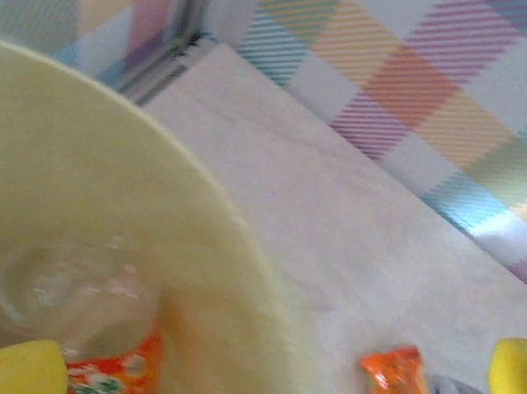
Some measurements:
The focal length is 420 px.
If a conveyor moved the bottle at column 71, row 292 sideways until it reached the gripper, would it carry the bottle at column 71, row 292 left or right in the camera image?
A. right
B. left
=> A
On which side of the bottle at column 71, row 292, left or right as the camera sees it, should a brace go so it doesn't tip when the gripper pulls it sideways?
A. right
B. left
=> A
